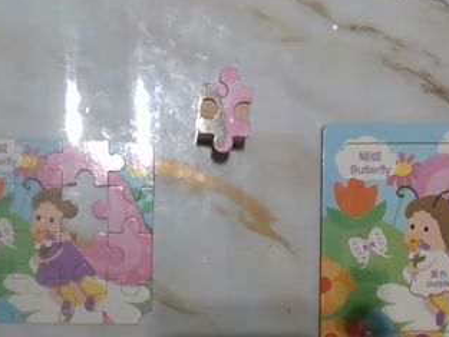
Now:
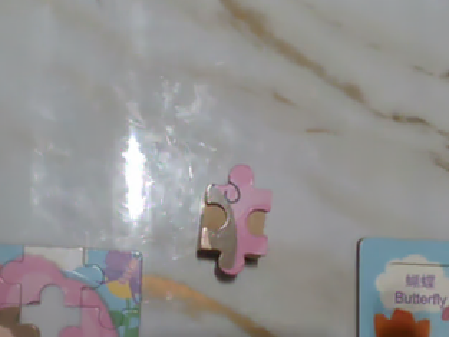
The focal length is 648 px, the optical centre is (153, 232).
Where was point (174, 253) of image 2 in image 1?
[179, 142]
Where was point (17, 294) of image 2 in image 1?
[59, 178]
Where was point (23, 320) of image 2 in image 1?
[64, 197]
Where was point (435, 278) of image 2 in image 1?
[382, 154]
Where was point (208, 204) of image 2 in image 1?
[204, 100]
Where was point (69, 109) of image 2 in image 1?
[93, 30]
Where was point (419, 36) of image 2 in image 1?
out of view
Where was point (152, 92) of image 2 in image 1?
[158, 13]
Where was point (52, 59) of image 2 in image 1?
out of view
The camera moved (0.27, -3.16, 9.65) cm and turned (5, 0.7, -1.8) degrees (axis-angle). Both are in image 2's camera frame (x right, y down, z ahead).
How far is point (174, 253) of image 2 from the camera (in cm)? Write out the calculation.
Same point in image 1: (179, 142)
Lens distortion: small
With the camera's turn undone = (179, 142) rotated by (-5, -0.7, 1.8) degrees = (173, 200)
Shift in y = 200 - 253 = -53 px
Pixels from centre = 200 - 232 = -32 px
Depth = (focal length * move down - pixels from centre * move ahead) / shift = (648 * (-3.16) - (-32) * 9.65) / (-53) = (-2047.68 - (-308.8)) / (-53) = -1738.88 / (-53) = 32.8 cm
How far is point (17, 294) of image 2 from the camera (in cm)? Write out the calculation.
Same point in image 1: (59, 178)
Lens distortion: small
With the camera's turn undone = (59, 178) rotated by (-5, -0.7, 1.8) degrees = (52, 232)
Shift in y = 232 - 294 = -62 px
Pixels from centre = 232 - 232 = 0 px
Depth = (focal length * move down - pixels from centre * move ahead) / shift = (648 * (-3.16) - 0 * 9.65) / (-62) = (-2047.68 - 0) / (-62) = -2047.68 / (-62) = 33.0 cm
